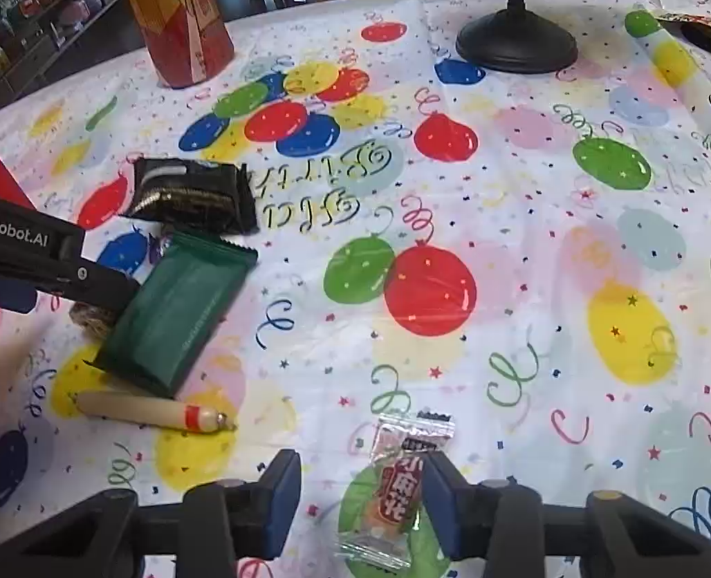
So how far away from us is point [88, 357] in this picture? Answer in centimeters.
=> I'd say 24.7cm.
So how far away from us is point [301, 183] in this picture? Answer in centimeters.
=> I'd say 30.0cm.
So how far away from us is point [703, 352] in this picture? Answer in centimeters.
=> I'd say 18.5cm.
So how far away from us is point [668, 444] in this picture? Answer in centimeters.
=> I'd say 16.5cm.
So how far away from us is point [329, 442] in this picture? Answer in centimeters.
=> I'd say 19.5cm.
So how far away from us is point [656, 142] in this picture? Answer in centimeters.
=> I'd say 27.2cm.
